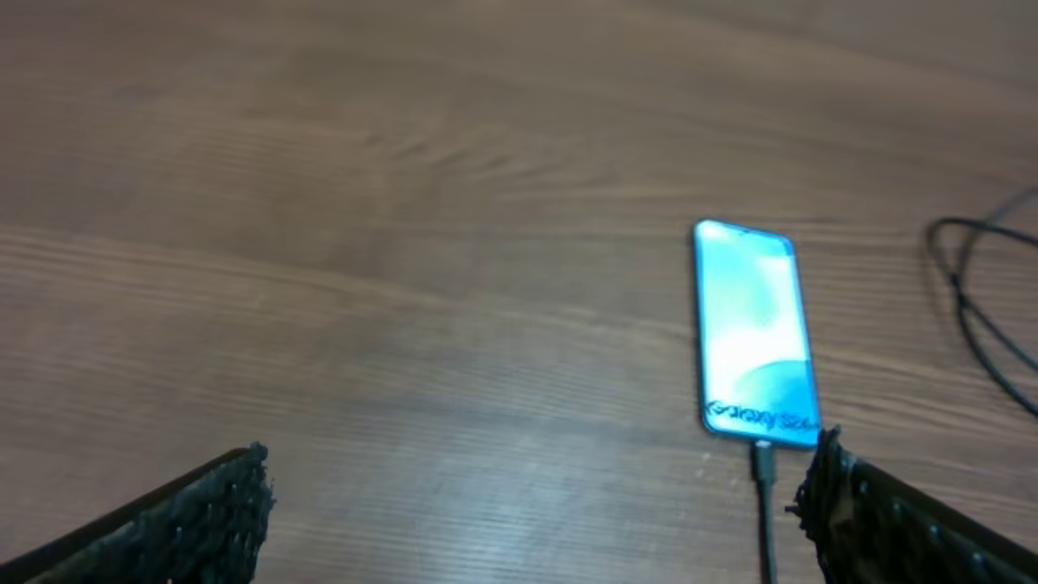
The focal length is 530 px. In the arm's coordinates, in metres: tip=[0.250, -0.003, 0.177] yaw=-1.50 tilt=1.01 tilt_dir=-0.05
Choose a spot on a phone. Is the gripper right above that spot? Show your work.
Phone: pixel (754, 347)
Where the gripper would land: (441, 559)
Gap right in the picture ≈ 0.188 m
Gap up in the picture ≈ 0.125 m
Picture right, in the arm's axes = (cos(yaw), sin(yaw)) = (cos(-1.50), sin(-1.50)) = (0.071, -0.997)
Picture up, in the arm's axes = (-sin(yaw), cos(yaw)) = (0.997, 0.071)
Move = gap right · picture right + gap up · picture up = 0.188 · (0.071, -0.997) + 0.125 · (0.997, 0.071) = (0.138, -0.179) m
Target = tip + move = (0.250, -0.003) + (0.138, -0.179) = (0.388, -0.182) m
Distance to move = √(0.138² + (-0.179)²) = 0.226 m
Lined up (within 0.02 m)? 0.226 ≥ 0.02, so no
